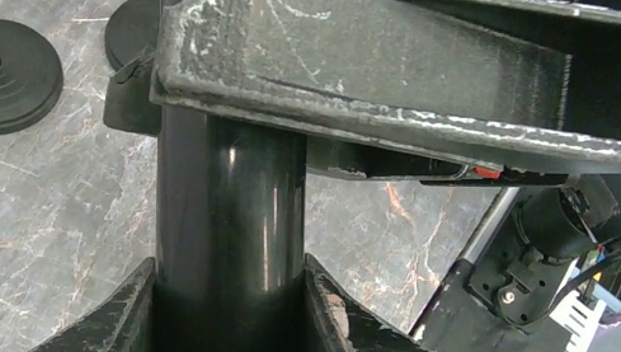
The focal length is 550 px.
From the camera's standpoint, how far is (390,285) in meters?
0.474

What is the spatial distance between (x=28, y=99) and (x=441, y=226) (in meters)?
0.376

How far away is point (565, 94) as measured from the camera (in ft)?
0.353

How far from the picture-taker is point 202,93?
3.22 inches

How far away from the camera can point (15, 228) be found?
1.300 ft

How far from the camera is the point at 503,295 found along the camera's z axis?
48.7 cm

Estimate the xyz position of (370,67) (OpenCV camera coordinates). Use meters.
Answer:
(0.009, -0.018, 0.092)

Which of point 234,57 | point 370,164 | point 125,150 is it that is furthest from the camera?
point 125,150

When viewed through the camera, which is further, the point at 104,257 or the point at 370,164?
the point at 104,257

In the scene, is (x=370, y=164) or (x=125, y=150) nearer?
(x=370, y=164)

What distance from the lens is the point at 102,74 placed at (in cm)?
47.9

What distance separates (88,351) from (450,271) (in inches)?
17.80

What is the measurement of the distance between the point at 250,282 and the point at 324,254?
0.363 m

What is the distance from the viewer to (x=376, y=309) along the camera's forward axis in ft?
1.506

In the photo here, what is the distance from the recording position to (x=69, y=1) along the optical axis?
50.3 centimetres

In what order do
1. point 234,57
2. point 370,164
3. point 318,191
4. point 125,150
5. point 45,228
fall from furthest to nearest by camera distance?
point 318,191 > point 125,150 > point 45,228 > point 370,164 > point 234,57

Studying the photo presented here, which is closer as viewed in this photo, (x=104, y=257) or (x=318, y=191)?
(x=104, y=257)

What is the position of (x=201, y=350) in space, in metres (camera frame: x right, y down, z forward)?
(-0.022, 0.034, 0.105)

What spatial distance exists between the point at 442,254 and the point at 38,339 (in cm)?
34.1

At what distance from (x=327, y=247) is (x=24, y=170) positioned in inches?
10.16

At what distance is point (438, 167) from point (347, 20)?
62 millimetres

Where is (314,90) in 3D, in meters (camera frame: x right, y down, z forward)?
(0.000, -0.013, 0.088)

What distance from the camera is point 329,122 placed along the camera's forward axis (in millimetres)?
89
